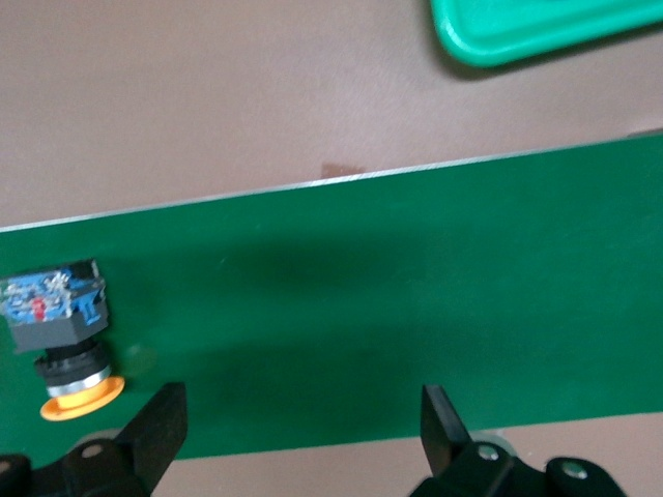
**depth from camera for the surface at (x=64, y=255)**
Approximately 21.8 cm.

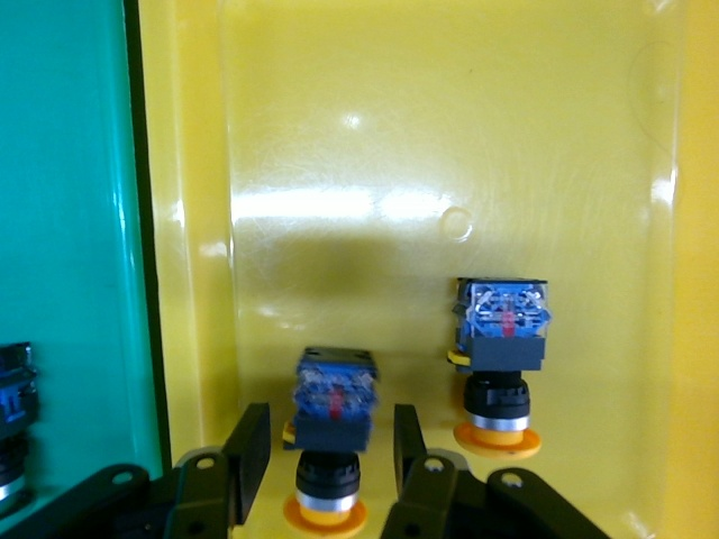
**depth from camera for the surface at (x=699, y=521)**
Approximately 21.1 cm.

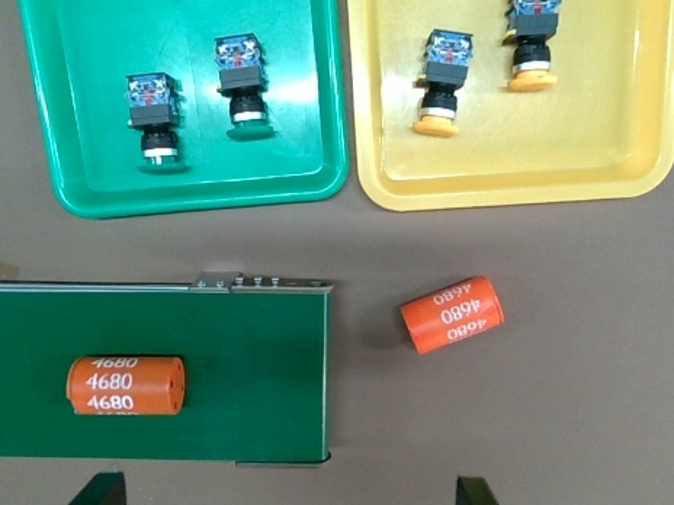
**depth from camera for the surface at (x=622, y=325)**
Approximately 52.3 cm.

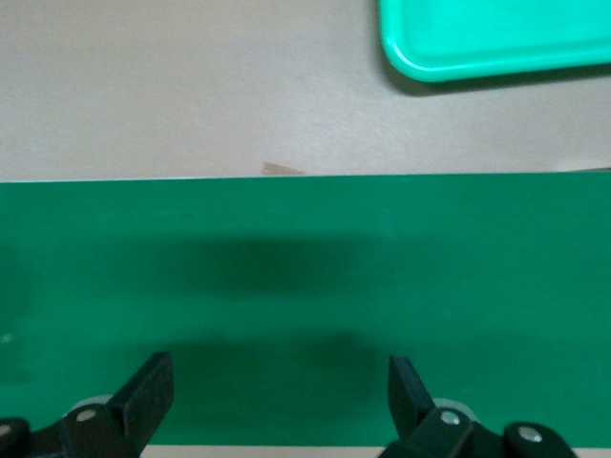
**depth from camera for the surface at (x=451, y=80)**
Approximately 22.6 cm.

